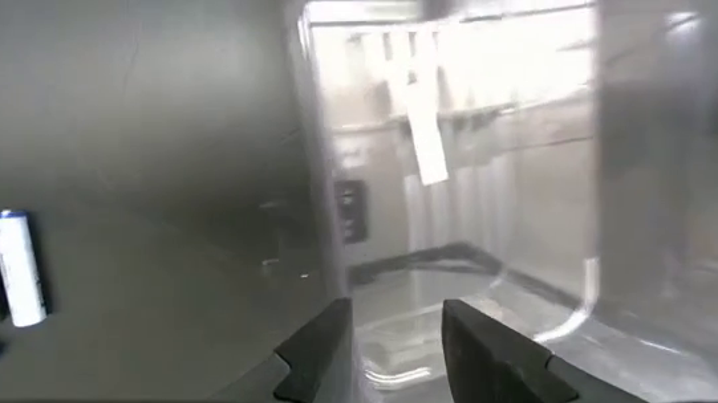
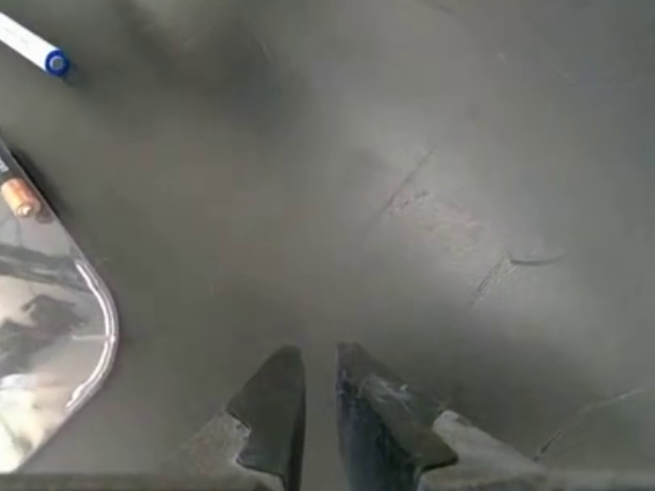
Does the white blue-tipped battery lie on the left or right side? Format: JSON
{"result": "left"}
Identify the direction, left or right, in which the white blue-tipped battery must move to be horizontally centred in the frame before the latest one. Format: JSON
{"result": "right"}
